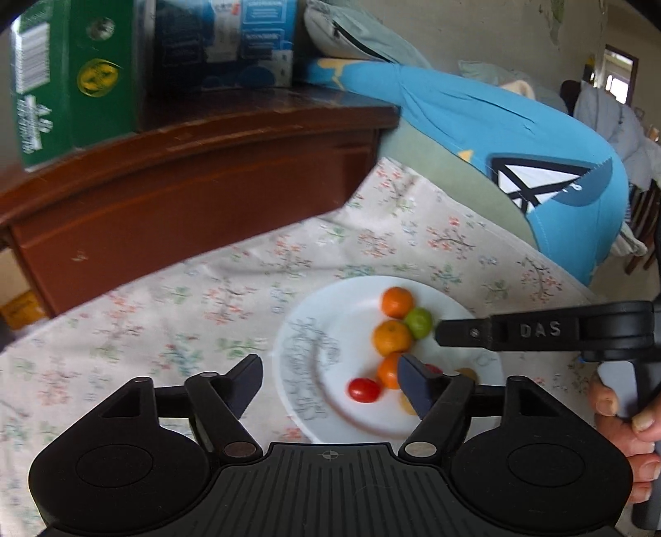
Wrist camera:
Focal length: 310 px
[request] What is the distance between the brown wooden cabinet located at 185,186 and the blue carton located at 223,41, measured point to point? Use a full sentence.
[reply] A string stretched from the brown wooden cabinet located at 185,186 to the blue carton located at 223,41 would measure 30.2 centimetres.
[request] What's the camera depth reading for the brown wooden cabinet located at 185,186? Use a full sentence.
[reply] By my estimate, the brown wooden cabinet located at 185,186 is 26.3 centimetres from the camera.
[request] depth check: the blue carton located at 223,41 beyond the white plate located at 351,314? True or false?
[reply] true
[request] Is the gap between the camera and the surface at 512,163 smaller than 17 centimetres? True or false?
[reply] false
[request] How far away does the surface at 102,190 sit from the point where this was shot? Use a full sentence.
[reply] The image puts the surface at 102,190 at a depth of 20.7 centimetres.
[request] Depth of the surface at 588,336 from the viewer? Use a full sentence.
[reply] The surface at 588,336 appears at a camera distance of 9.2 centimetres.
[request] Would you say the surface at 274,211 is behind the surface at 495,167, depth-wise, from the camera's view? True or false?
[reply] true
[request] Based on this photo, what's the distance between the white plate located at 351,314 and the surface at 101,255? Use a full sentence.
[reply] A string stretched from the white plate located at 351,314 to the surface at 101,255 would measure 26.1 centimetres.
